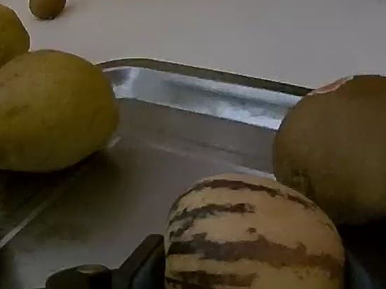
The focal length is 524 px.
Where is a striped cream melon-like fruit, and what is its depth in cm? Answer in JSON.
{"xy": [253, 262], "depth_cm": 10.7}
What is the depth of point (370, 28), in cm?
36.3
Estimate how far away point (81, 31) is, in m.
0.348
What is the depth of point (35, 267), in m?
0.180
